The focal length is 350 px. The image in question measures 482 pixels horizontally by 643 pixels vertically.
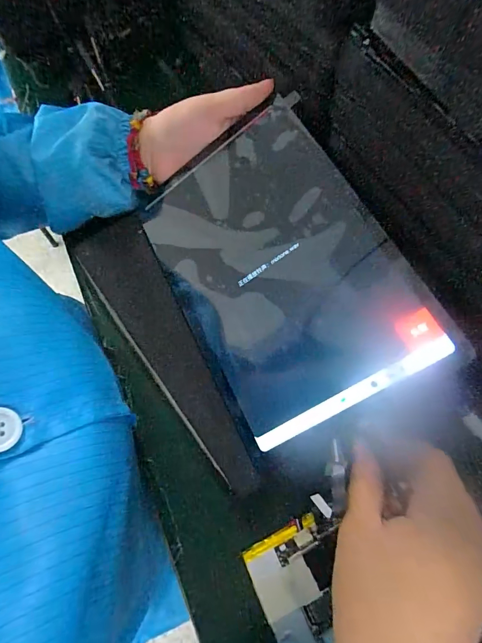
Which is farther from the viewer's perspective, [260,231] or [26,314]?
[260,231]

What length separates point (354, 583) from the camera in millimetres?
166

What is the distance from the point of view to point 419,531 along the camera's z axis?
0.17 m

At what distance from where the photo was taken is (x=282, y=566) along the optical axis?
0.752 feet

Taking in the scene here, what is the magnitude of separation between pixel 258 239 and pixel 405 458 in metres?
0.17

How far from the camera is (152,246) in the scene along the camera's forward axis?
29.9cm

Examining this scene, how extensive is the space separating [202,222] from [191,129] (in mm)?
77

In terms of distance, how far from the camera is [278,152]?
26.9cm

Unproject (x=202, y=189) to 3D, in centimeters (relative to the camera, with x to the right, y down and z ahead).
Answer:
(-3.2, -10.8, 28.9)

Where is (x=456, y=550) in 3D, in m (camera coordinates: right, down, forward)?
(0.098, 0.104, 0.161)

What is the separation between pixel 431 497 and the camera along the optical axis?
0.570ft

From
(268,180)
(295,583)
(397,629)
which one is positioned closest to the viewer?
(397,629)

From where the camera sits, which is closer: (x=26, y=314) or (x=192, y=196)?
(x=26, y=314)

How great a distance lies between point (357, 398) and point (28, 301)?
0.21 m

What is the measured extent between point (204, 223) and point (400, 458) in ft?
0.70

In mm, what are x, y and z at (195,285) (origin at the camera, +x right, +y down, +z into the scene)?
(-36, -28, 277)

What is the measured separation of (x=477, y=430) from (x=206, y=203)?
26.6 centimetres

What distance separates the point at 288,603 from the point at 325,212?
25.7 cm

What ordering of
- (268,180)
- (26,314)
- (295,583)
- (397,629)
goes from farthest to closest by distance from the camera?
(268,180)
(295,583)
(26,314)
(397,629)

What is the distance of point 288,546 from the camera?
234mm

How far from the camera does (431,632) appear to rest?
146mm

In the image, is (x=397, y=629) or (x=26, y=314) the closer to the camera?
(x=397, y=629)

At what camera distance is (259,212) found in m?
0.27
